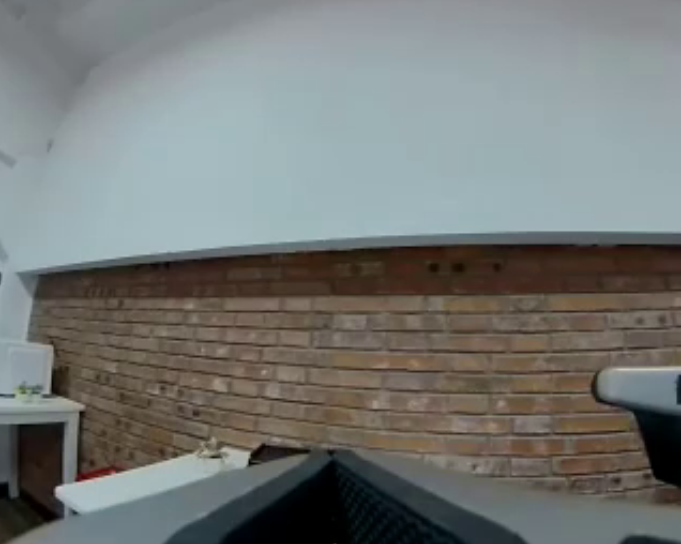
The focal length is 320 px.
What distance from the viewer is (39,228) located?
1.50m

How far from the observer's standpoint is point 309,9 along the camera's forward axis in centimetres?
133.4

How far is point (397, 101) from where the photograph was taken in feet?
3.38

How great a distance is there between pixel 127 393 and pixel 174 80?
158.2cm

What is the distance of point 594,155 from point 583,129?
0.316 ft

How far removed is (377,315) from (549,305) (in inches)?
20.46

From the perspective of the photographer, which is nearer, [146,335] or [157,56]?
[146,335]

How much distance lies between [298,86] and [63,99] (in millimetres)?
2139

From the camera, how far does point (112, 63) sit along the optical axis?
6.028 ft

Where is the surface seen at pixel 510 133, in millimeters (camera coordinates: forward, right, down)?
(894, 523, -425)

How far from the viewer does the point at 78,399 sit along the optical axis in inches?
48.56

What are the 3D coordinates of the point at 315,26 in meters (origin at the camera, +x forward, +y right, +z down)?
(1.273, -0.102, -1.120)

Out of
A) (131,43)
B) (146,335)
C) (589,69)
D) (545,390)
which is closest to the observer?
(545,390)

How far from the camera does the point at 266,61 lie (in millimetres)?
1289

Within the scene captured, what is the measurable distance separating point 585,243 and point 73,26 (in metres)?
3.19

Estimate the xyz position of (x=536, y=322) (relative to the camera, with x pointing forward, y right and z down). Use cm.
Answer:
(86.3, 57.4, 14.4)

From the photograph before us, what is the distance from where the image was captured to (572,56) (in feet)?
2.98

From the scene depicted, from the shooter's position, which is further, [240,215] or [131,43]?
[131,43]

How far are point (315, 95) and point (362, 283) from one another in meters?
0.73

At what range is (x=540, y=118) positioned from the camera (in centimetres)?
88.1

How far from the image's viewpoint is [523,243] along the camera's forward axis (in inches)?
34.21

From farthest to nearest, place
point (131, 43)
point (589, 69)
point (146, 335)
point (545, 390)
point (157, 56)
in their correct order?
point (131, 43)
point (157, 56)
point (146, 335)
point (589, 69)
point (545, 390)
